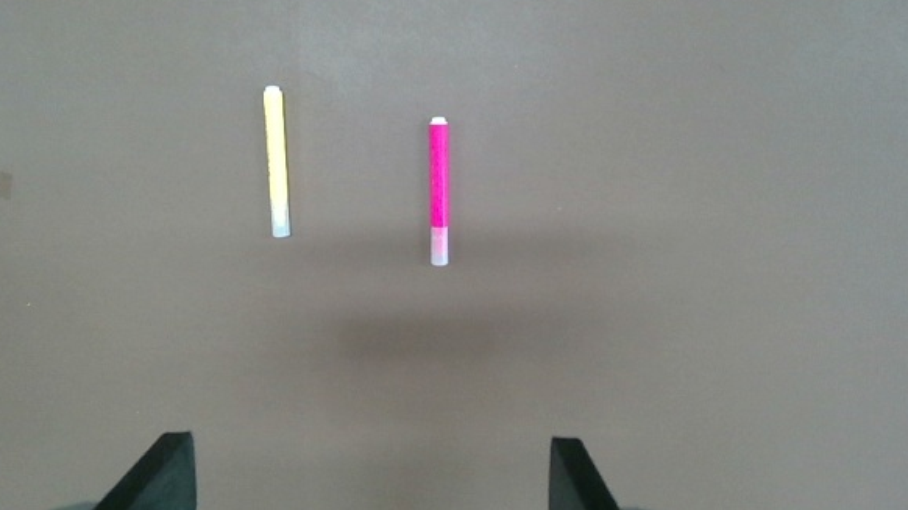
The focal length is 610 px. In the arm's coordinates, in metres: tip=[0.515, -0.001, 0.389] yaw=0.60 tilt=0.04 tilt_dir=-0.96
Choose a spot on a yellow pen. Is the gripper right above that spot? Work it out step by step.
Yellow pen: pixel (273, 161)
Going straight down, the gripper lands at: (401, 229)
Gap right in the picture ≈ -0.112 m
Gap up in the picture ≈ 0.063 m
Picture right, in the arm's axes = (cos(yaw), sin(yaw)) = (cos(0.60), sin(0.60)) = (0.825, 0.565)
Picture up, in the arm's axes = (-sin(yaw), cos(yaw)) = (-0.565, 0.825)
Move = gap right × picture right + gap up × picture up = -0.112 × (0.825, 0.565) + 0.063 × (-0.565, 0.825) = (-0.128, -0.011) m
Target = tip + move = (0.515, -0.001) + (-0.128, -0.011) = (0.387, -0.012) m
Distance to move = √((-0.128)² + (-0.011)²) = 0.128 m
Lined up (within 0.02 m)? 0.128 ≥ 0.02, so no
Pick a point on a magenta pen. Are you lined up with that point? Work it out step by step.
Magenta pen: pixel (437, 189)
Going straight down, the gripper lands at: (401, 229)
Gap right in the picture ≈ 0.033 m
Gap up in the picture ≈ 0.036 m
Picture right, in the arm's axes = (cos(yaw), sin(yaw)) = (cos(0.60), sin(0.60)) = (0.825, 0.565)
Picture up, in the arm's axes = (-sin(yaw), cos(yaw)) = (-0.565, 0.825)
Move = gap right × picture right + gap up × picture up = 0.033 × (0.825, 0.565) + 0.036 × (-0.565, 0.825) = (0.007, 0.048) m
Target = tip + move = (0.515, -0.001) + (0.007, 0.048) = (0.522, 0.047) m
Distance to move = √(0.007² + 0.048²) = 0.049 m
Lined up (within 0.02 m)? 0.049 ≥ 0.02, so no
